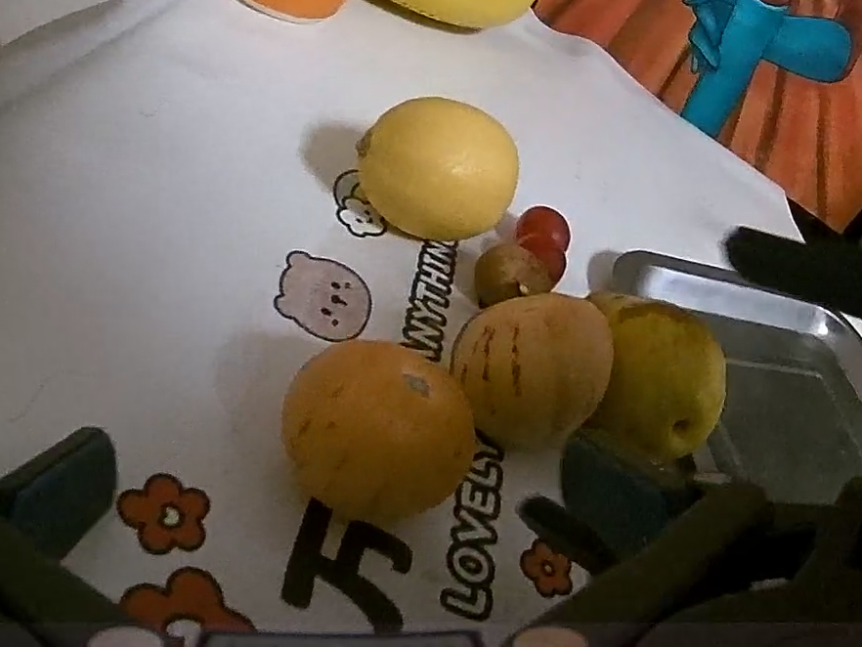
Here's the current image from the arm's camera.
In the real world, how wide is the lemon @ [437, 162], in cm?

5.9 centimetres

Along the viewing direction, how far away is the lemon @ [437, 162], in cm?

25.4 centimetres

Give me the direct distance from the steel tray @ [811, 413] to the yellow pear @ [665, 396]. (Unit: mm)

175 millimetres

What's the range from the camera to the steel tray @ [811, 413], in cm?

30.7 centimetres

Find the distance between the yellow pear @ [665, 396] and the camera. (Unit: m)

0.208 metres

